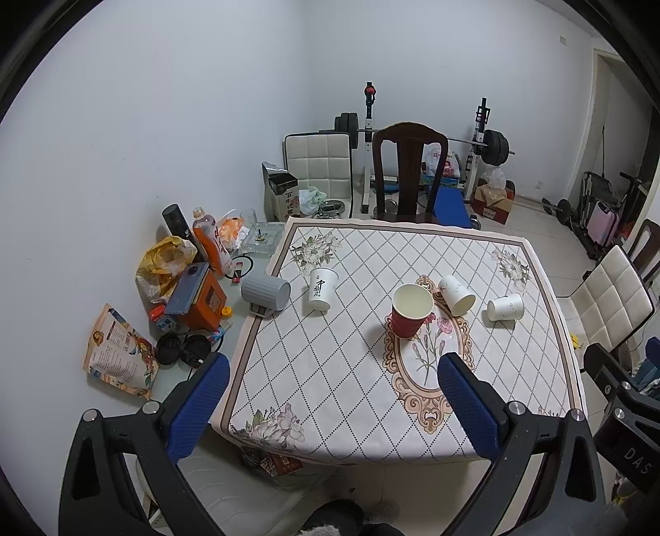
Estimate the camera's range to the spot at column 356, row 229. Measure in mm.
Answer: 816mm.
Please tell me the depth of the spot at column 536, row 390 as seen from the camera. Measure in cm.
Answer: 40.9cm.
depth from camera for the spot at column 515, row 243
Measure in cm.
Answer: 74.1cm.
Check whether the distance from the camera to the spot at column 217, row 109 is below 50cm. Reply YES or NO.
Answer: NO.
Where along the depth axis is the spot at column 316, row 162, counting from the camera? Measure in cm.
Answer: 140.7cm.
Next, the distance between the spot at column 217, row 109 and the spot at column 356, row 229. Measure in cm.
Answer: 68.2cm.
